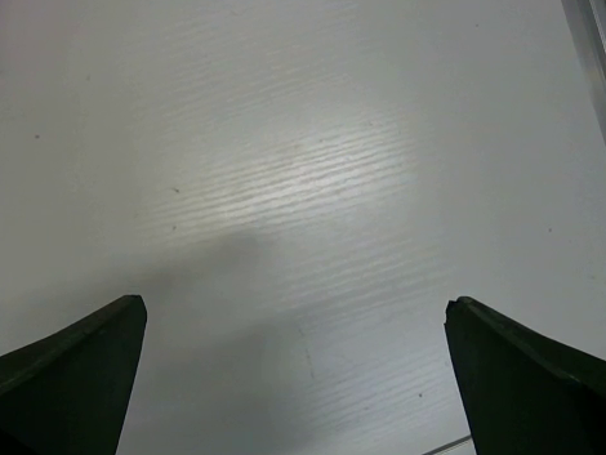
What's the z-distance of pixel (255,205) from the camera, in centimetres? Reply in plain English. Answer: In camera coordinates, pixel (255,205) has a depth of 27.9 cm.
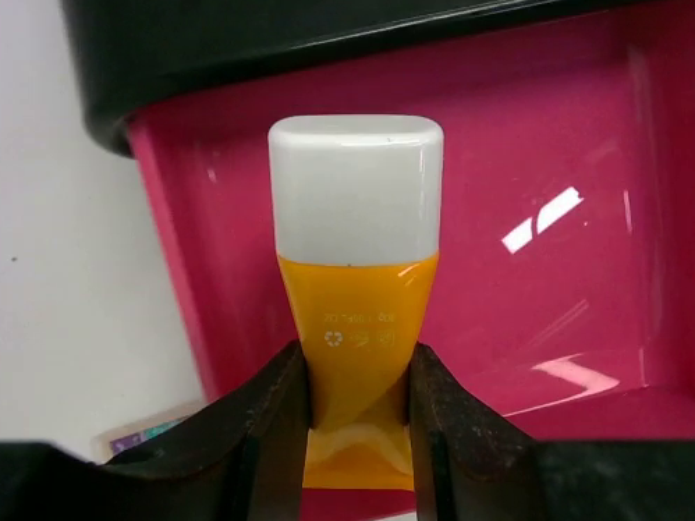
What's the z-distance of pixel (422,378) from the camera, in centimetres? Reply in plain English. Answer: In camera coordinates, pixel (422,378) has a depth of 11.3 cm.
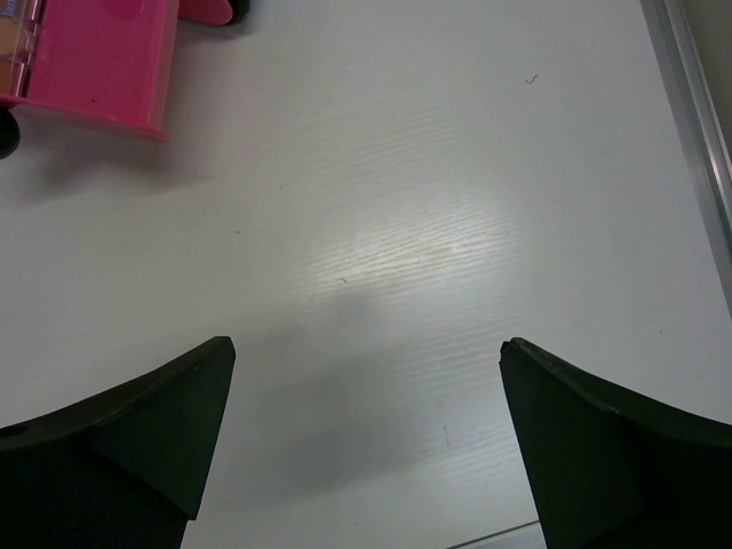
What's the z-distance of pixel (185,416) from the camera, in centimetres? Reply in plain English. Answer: In camera coordinates, pixel (185,416) has a depth of 11.1 cm.
